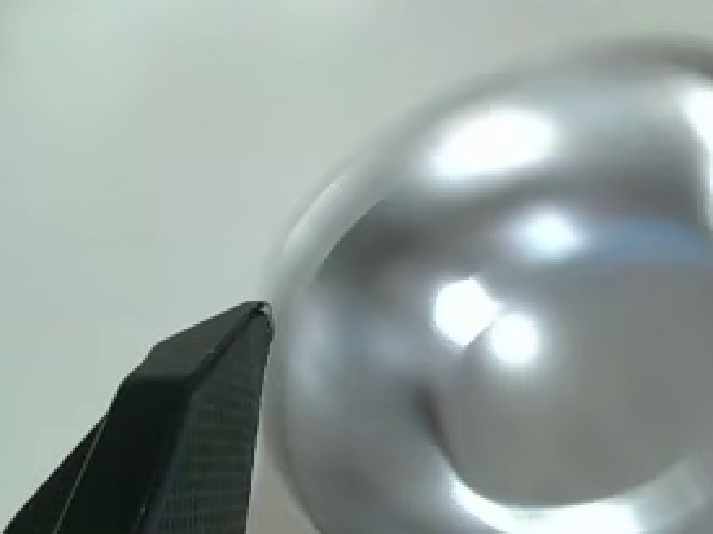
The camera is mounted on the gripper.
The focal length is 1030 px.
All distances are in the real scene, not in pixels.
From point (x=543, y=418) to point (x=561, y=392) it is 0.007 m.
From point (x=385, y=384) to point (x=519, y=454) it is 0.037 m.
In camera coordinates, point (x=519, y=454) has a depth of 0.233 m.
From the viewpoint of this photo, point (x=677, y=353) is 0.218 m away.
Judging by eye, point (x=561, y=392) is 0.232 m from the camera.
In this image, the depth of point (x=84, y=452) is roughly 0.082 m.
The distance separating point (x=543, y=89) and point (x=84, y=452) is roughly 0.175 m.
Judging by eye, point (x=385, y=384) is 0.248 m from the camera.
